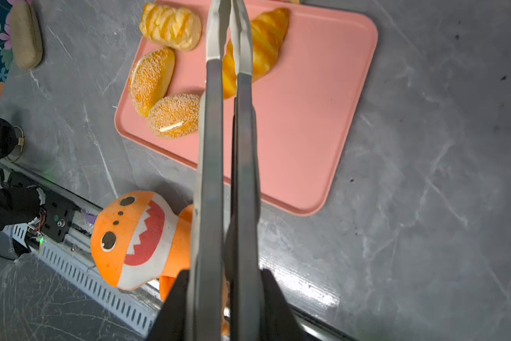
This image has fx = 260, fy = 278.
Input: If arms enter from the left and right edges of the photo and the nearer arm always does the grasp, should the right arm take the croissant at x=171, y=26?
a) yes
b) no
Output: b
Input: To push the croissant off the nearer of the photo's left and right edges, which side of it do I poke, right or left?
a) right
b) left
Output: a
